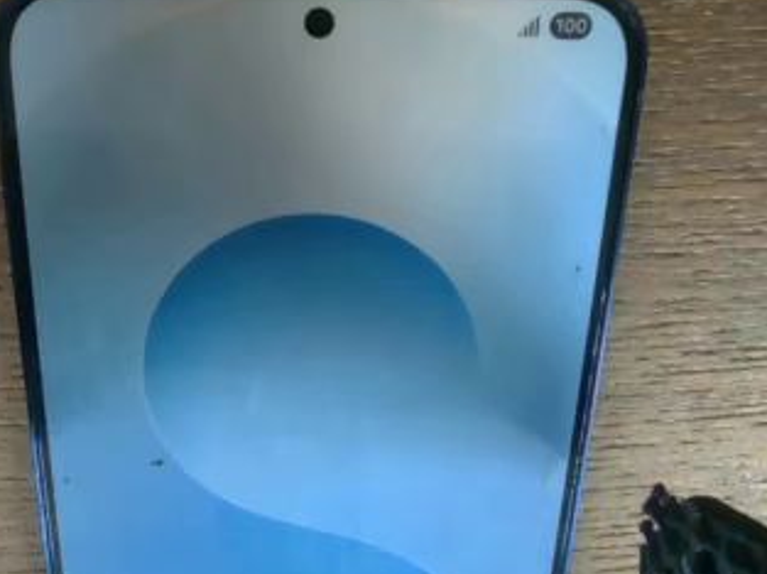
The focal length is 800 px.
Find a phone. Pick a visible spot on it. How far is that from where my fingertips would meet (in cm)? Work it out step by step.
Where the fingertips would meet: pixel (295, 531), depth ≈ 9.5 cm
Phone: pixel (319, 150), depth ≈ 9.4 cm
Ahead = object depth − fingertip depth = 9.4 − 9.5 = -0.1 cm
Right of the fingertips ≈ 0.3 cm
Down from the fingertips ≈ -4.5 cm
Total distance = √(ahead² + right² + down²) = √((-0.1)² + 0.3² + (-4.5)²) = 4.5 cm
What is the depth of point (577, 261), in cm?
9.9
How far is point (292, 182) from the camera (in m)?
0.096
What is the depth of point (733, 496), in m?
0.122
